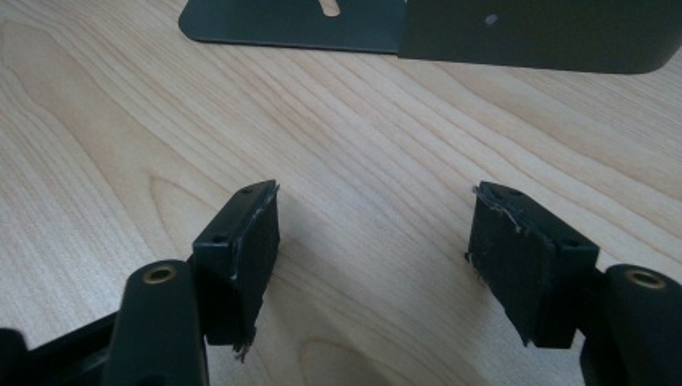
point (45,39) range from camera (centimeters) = 15.6
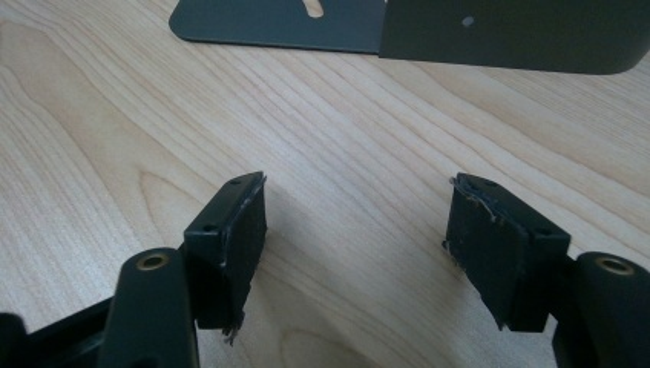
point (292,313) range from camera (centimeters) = 9.7
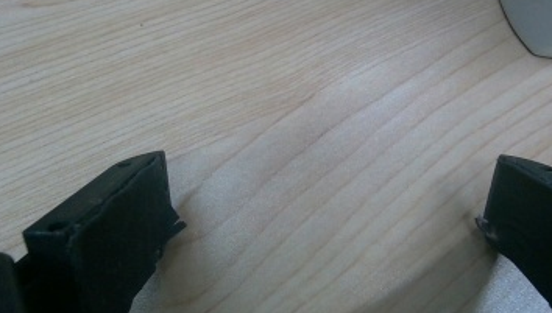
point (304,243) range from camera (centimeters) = 9.3
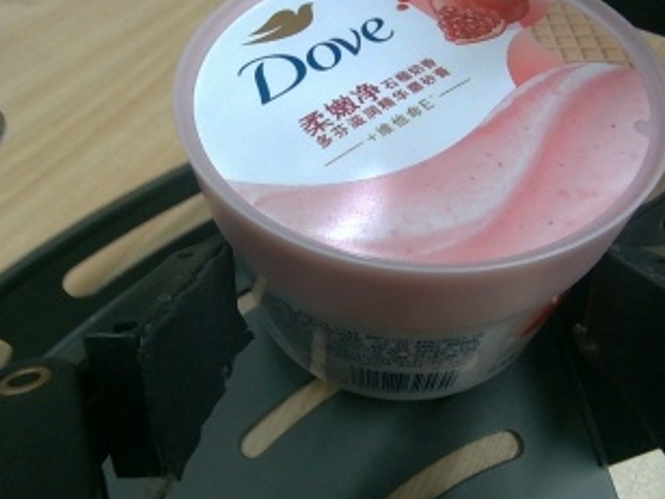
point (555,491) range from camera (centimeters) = 12.4
